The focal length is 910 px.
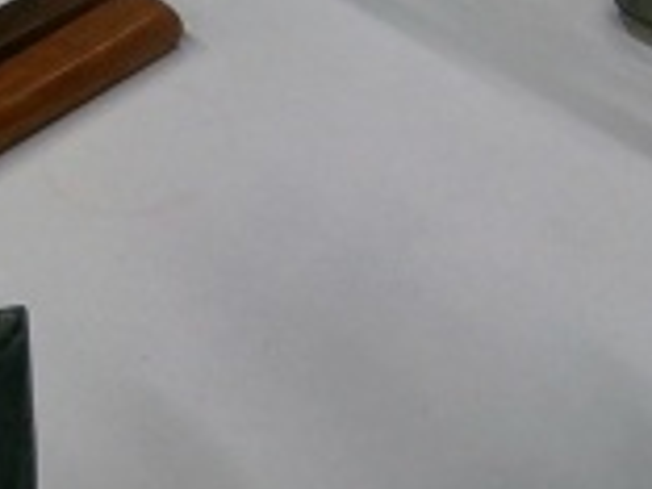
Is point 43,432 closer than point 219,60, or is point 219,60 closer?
point 43,432

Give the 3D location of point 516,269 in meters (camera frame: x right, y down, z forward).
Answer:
(0.034, 0.005, 0.164)

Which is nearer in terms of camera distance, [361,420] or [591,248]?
[361,420]

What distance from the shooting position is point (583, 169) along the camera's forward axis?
0.18 meters

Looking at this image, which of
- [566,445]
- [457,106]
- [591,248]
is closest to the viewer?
[566,445]

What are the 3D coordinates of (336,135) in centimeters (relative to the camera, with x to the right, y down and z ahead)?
(0.2, -2.2, 18.7)

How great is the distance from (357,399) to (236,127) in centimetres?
6.9

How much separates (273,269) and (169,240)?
2.1 cm

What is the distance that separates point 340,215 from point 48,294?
2.19 inches

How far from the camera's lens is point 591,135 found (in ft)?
0.61

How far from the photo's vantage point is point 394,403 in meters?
0.15

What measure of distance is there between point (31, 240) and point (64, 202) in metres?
0.01

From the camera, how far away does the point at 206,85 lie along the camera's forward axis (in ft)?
0.65

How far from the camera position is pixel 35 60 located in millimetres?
188

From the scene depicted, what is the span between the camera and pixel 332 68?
201 millimetres

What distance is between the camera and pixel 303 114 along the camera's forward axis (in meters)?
0.19

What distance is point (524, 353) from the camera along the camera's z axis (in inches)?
6.00

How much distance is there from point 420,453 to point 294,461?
19 mm

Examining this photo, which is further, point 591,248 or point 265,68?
point 265,68

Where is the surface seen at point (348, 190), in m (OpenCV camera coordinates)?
(0.004, -0.010, 0.177)

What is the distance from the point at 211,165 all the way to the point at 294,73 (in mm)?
33

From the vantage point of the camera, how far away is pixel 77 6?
0.657ft

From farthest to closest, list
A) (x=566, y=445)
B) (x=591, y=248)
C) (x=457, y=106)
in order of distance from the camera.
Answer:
1. (x=457, y=106)
2. (x=591, y=248)
3. (x=566, y=445)
